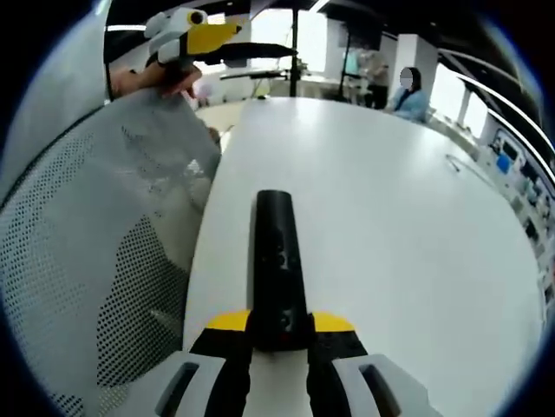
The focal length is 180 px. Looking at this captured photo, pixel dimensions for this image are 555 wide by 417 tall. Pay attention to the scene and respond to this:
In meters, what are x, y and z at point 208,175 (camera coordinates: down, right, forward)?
(-0.068, -0.102, 0.250)

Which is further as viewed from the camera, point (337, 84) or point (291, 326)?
point (337, 84)

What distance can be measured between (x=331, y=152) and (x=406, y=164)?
165 mm

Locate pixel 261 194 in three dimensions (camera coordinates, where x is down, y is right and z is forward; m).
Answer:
(-0.029, -0.017, 0.186)

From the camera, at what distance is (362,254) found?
0.16m

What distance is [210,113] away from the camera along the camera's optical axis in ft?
8.38

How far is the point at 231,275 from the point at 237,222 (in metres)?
0.06

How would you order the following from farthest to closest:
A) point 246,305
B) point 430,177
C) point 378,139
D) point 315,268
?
point 378,139 > point 430,177 > point 315,268 > point 246,305

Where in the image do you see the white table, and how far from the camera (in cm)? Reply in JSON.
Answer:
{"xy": [390, 226], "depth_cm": 18.2}

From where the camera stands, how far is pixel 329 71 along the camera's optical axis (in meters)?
2.28

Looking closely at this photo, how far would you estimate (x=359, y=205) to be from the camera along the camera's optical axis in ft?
0.66

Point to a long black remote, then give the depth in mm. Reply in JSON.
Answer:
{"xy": [277, 261], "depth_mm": 126}

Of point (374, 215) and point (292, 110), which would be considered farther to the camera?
point (292, 110)

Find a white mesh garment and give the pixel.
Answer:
[95, 234]

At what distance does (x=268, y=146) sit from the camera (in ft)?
0.96

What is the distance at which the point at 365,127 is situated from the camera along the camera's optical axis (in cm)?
41.4

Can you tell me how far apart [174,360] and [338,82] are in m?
2.32

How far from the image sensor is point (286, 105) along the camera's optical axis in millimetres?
511

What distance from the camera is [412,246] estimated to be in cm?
16.3

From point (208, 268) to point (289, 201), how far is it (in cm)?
9.7
